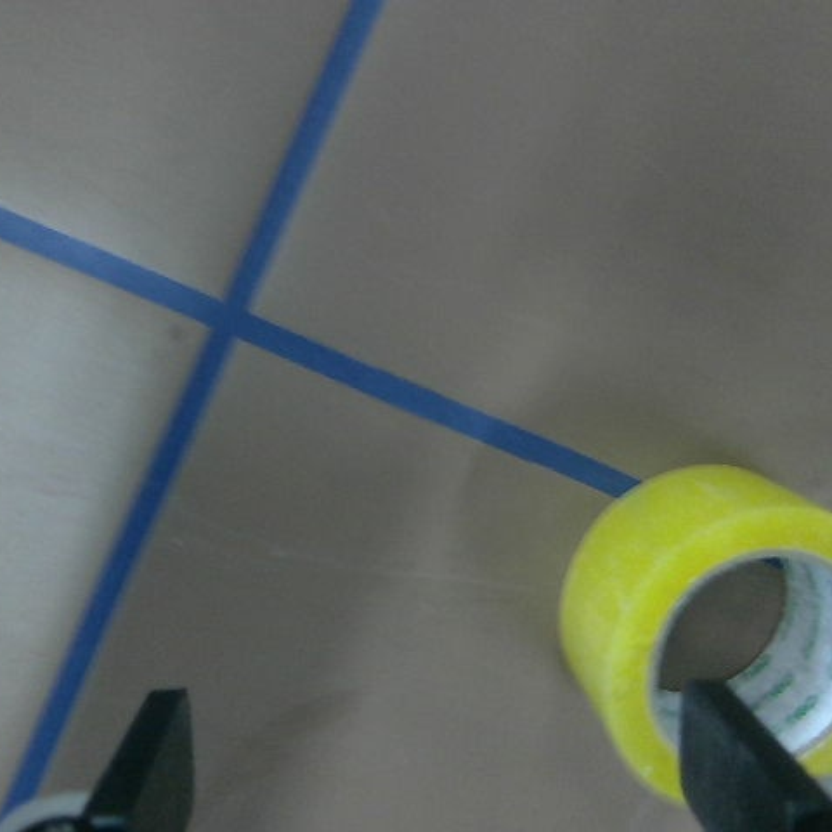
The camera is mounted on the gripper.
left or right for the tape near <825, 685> Right.
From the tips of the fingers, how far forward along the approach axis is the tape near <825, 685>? ~12.7 cm.
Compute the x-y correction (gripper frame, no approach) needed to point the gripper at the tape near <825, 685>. 15.5 cm to the right, 5.4 cm down.
